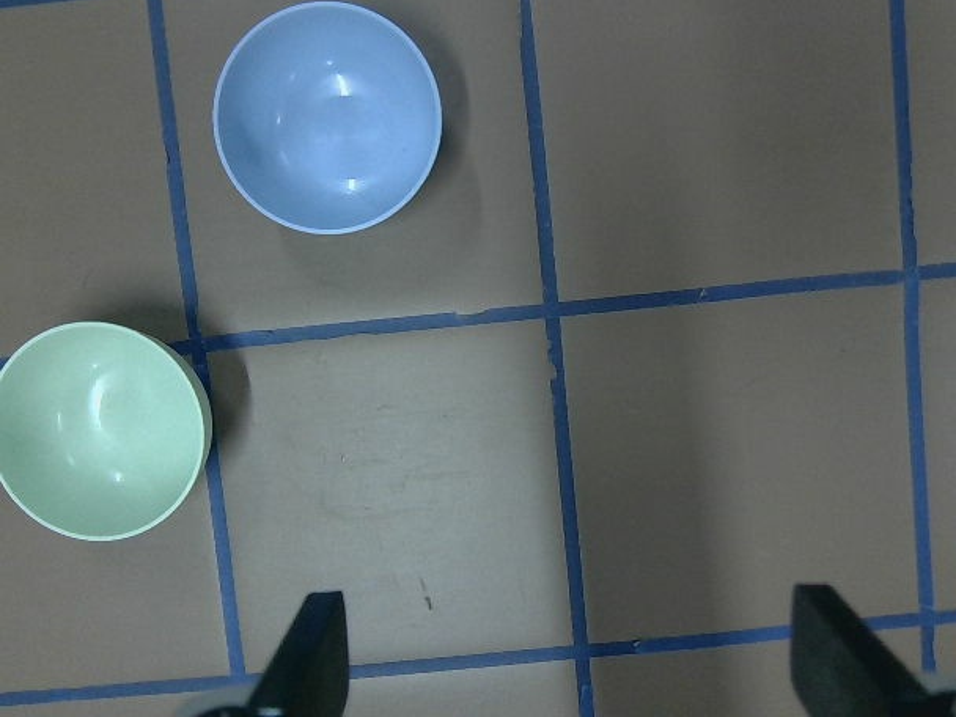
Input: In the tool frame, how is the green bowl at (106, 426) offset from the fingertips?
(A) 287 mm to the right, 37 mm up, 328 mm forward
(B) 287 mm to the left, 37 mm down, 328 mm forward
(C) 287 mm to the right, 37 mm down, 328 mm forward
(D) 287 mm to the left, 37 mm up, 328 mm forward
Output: (B) 287 mm to the left, 37 mm down, 328 mm forward
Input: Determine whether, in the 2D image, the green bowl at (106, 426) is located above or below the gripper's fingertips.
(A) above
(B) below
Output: (A) above
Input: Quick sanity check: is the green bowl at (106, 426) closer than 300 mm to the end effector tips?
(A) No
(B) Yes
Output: (A) No
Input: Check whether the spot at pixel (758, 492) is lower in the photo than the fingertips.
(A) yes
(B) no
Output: (B) no
